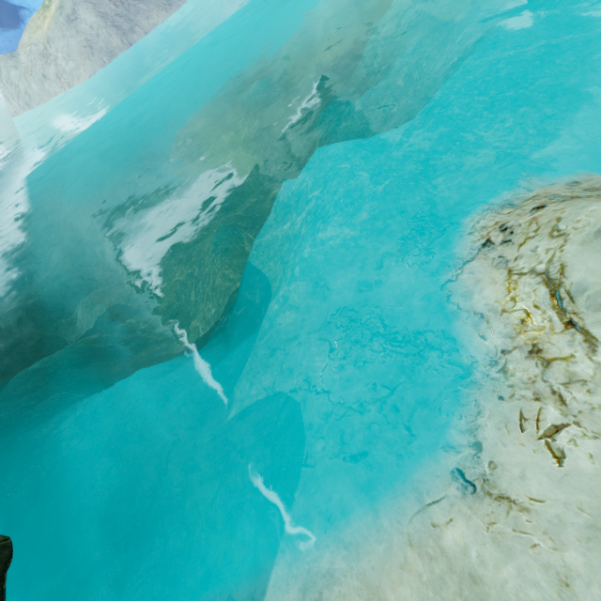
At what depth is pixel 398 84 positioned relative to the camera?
12.6 m

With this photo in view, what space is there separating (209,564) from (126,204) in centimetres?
2446

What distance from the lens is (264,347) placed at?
6832 mm

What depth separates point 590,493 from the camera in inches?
104

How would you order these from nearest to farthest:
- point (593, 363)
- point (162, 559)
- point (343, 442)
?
1. point (593, 363)
2. point (343, 442)
3. point (162, 559)

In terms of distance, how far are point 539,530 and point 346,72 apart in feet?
80.8

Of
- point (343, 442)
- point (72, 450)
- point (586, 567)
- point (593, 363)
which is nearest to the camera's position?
point (586, 567)

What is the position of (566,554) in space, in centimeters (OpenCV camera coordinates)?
(221, 211, 249)

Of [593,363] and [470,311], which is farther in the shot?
[470,311]

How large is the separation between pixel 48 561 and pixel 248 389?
4.77m

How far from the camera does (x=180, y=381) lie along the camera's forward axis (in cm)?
732

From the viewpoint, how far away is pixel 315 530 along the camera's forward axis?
3791 millimetres

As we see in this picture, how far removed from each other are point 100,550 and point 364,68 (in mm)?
22002

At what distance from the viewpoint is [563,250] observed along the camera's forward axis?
361 cm

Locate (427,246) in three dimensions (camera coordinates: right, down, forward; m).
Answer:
(2.27, -0.97, 5.37)

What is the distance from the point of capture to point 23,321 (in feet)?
68.6

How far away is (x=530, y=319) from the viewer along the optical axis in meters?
3.73

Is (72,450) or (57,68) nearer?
(72,450)

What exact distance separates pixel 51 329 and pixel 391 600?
86.3 ft

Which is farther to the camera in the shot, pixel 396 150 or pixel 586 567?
pixel 396 150

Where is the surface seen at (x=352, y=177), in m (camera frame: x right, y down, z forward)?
(1.23, -2.90, 7.10)

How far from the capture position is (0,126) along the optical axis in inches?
1423

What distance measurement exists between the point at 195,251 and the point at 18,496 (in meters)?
12.6
